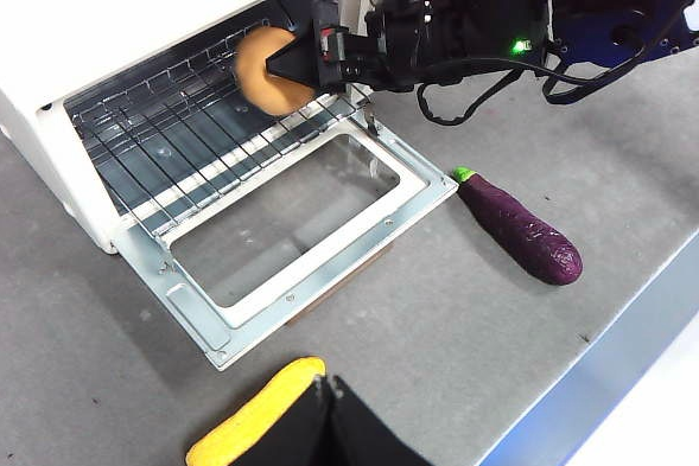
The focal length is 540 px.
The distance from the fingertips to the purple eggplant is 436 millimetres.
